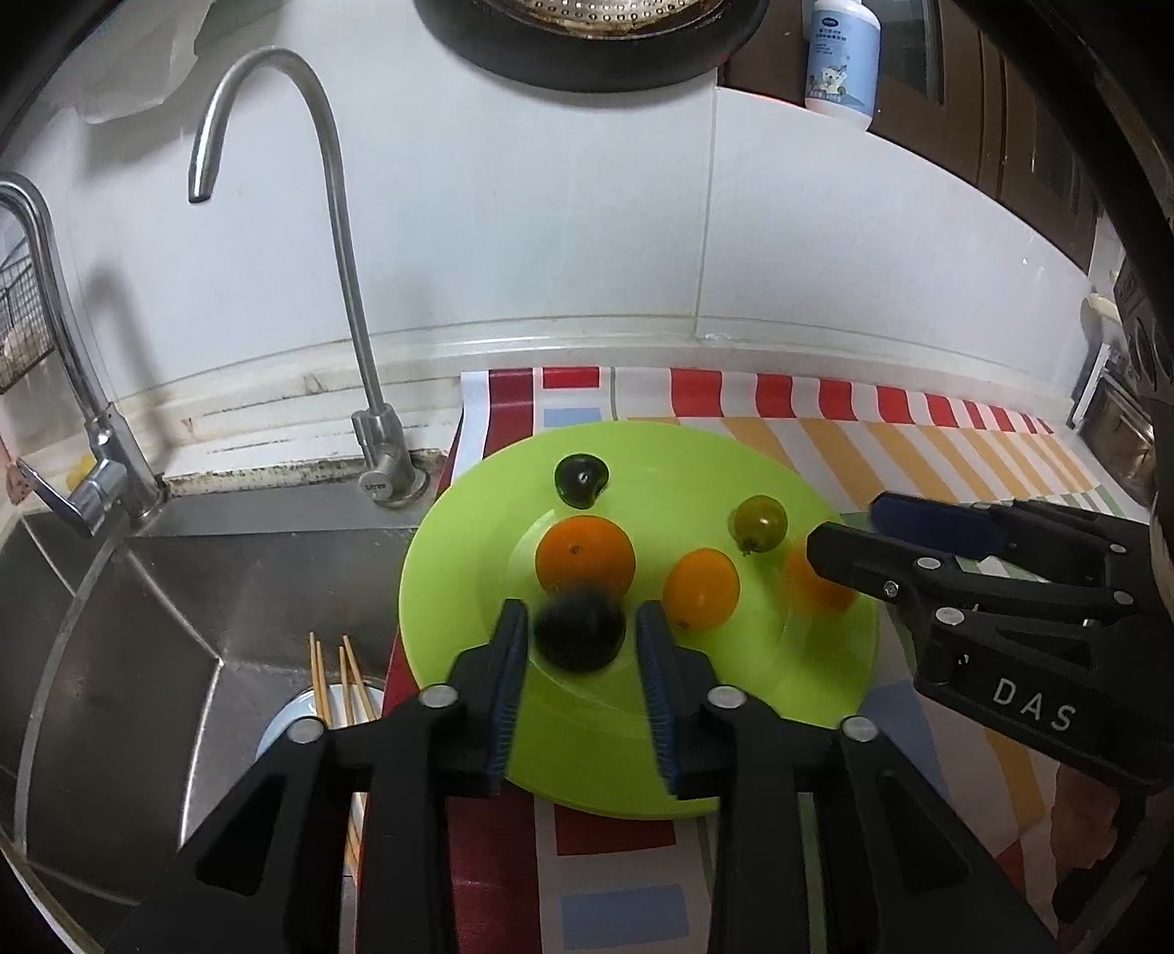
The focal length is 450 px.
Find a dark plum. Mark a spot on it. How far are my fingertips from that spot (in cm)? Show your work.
Where the fingertips would meet: pixel (581, 616), depth ≈ 13.1 cm
Dark plum: pixel (580, 479), depth ≈ 22.9 cm
Ahead = object depth − fingertip depth = 22.9 − 13.1 = 9.8 cm
Right of the fingertips ≈ 0.0 cm
Down from the fingertips ≈ -4.5 cm
Straight-line distance = √(ahead² + right² + down²) = √(9.8² + 0.0² + (-4.5)²) = 10.8 cm
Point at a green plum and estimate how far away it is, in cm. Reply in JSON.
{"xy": [758, 522], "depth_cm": 20.5}
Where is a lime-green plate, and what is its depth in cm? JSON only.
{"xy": [456, 529], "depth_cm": 21.1}
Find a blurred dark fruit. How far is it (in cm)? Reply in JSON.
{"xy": [580, 632], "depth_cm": 11.7}
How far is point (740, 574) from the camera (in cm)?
20.7
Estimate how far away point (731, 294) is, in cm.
30.8
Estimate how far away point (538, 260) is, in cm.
28.1
